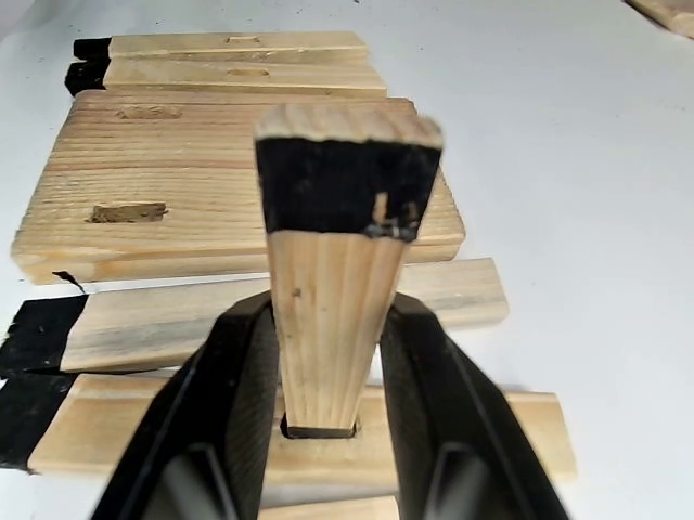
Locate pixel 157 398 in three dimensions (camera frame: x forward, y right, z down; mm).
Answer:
(62, -35, 23)

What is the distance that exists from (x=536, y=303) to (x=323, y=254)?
14.4cm

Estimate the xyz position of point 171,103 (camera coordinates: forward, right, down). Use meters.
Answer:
(0.196, -0.101, -0.104)

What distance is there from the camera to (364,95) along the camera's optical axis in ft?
0.710

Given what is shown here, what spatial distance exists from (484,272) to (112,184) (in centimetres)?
18.7

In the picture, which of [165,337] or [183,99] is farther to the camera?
[183,99]

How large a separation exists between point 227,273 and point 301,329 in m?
0.094

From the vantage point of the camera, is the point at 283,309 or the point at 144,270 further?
the point at 144,270

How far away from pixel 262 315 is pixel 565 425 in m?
0.124

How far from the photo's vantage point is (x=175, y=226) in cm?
15.2

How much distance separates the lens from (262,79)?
21.2cm

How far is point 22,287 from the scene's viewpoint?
5.94 inches

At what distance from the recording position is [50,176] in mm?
162

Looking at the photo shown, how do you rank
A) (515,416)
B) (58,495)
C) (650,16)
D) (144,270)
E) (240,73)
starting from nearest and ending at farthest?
1. (515,416)
2. (58,495)
3. (144,270)
4. (240,73)
5. (650,16)

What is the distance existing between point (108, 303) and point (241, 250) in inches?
2.35

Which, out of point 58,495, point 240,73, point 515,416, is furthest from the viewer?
point 240,73

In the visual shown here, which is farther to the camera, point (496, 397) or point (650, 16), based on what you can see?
point (650, 16)

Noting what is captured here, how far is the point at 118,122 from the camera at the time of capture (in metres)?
0.184

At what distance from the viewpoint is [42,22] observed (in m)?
0.268

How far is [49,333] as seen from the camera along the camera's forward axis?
0.441 feet

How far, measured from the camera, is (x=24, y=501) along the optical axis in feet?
0.362

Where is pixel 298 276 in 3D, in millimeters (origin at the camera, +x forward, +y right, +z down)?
(68, -9, 0)

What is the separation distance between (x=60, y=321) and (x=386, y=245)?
0.148 meters
